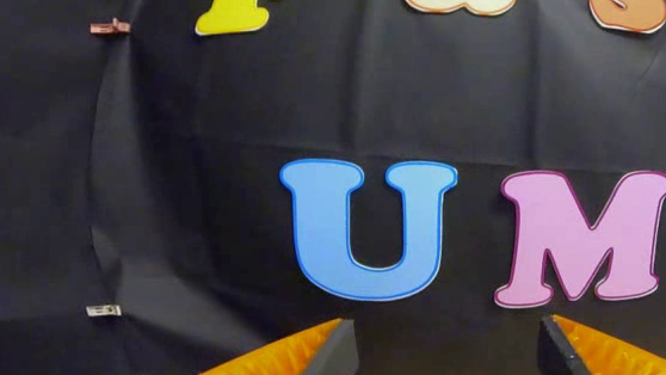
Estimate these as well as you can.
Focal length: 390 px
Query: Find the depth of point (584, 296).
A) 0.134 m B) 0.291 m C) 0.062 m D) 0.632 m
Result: D
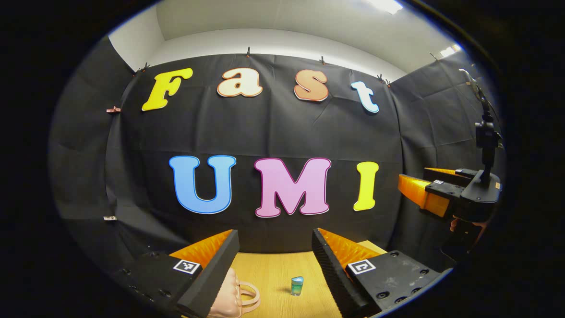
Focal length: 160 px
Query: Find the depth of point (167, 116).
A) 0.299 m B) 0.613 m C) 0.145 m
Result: B
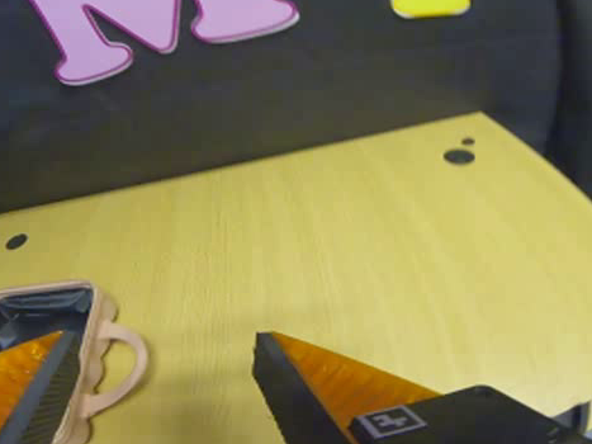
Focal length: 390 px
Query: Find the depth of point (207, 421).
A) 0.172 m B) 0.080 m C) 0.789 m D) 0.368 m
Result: D
